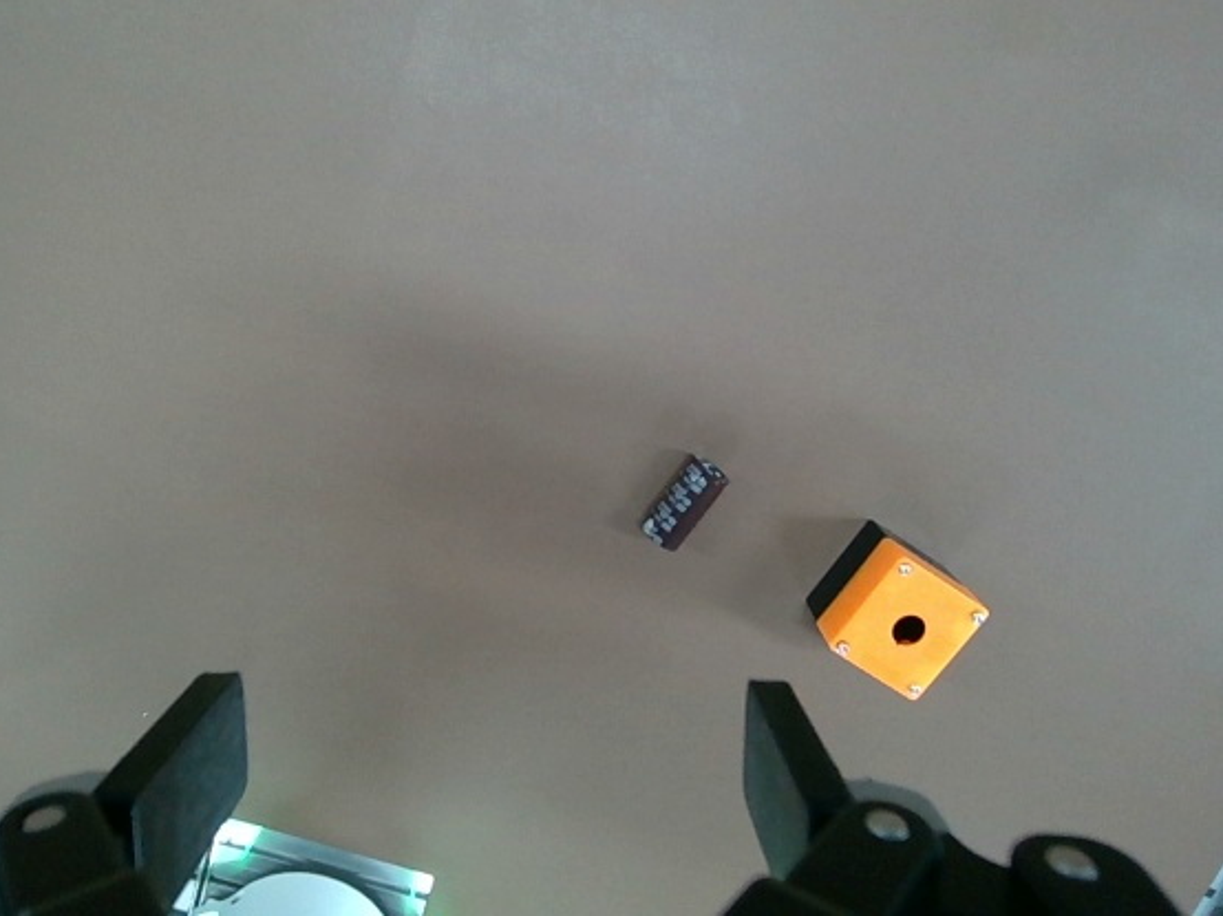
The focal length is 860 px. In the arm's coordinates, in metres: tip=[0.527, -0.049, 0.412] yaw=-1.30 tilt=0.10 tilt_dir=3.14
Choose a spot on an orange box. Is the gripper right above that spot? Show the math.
Orange box: at (890, 612)
Spot straight below the gripper: (553, 351)
Gap right in the picture ~ 0.213 m
Gap up in the picture ~ -0.159 m
Picture right, in the arm's axes = (cos(yaw), sin(yaw)) = (cos(-1.30), sin(-1.30)) = (0.267, -0.964)
Picture up, in the arm's axes = (-sin(yaw), cos(yaw)) = (0.964, 0.267)
Move = gap right * picture right + gap up * picture up = 0.213 * (0.267, -0.964) + (-0.159) * (0.964, 0.267) = (-0.096, -0.248) m
New position = tip + move = (0.527, -0.049) + (-0.096, -0.248) = (0.431, -0.297) m
Distance to move = sqrt((-0.096)**2 + (-0.248)**2) = 0.266 m
Lined up (within 0.02 m)? 0.266 >= 0.02, so no
